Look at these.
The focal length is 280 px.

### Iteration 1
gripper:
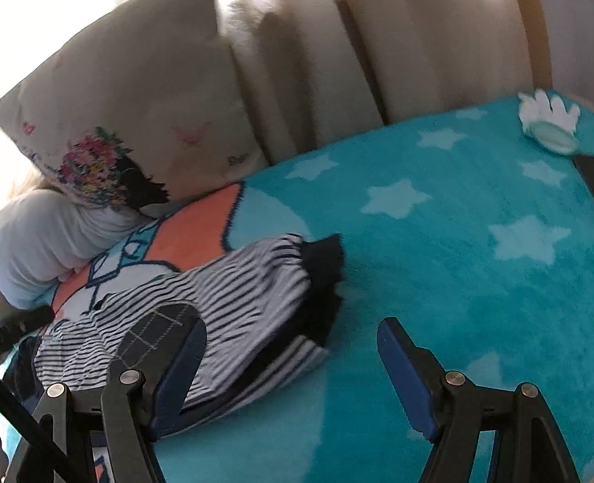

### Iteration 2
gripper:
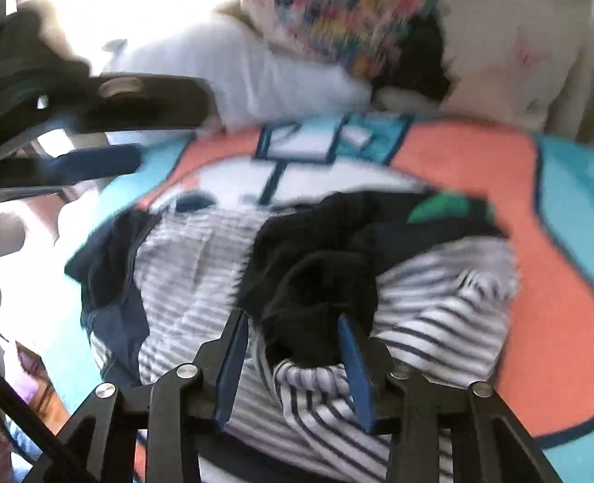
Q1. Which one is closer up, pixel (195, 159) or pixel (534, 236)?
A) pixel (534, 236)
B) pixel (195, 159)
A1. A) pixel (534, 236)

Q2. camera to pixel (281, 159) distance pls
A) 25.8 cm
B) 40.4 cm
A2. A) 25.8 cm

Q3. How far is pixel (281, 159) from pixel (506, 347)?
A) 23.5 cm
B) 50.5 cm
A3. A) 23.5 cm

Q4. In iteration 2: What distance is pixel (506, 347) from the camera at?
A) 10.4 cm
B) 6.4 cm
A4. A) 10.4 cm

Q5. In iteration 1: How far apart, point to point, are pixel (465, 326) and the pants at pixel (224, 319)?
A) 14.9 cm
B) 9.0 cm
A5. A) 14.9 cm

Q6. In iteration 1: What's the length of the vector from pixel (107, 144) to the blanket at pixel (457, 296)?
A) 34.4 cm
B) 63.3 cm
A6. A) 34.4 cm

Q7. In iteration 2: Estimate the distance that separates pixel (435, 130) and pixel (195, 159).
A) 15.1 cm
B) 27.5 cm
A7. B) 27.5 cm

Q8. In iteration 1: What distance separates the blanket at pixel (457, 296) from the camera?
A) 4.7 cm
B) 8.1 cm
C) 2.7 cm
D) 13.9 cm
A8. D) 13.9 cm

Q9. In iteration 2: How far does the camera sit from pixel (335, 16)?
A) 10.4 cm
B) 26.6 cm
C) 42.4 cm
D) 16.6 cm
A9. D) 16.6 cm

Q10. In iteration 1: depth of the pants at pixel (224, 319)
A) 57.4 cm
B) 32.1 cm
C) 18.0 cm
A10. C) 18.0 cm

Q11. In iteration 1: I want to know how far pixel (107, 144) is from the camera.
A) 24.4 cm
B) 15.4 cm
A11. A) 24.4 cm

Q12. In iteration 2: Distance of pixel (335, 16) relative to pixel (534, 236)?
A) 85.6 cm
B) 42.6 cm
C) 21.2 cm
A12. C) 21.2 cm

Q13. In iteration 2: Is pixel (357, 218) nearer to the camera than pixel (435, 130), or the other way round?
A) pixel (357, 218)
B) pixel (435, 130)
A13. A) pixel (357, 218)

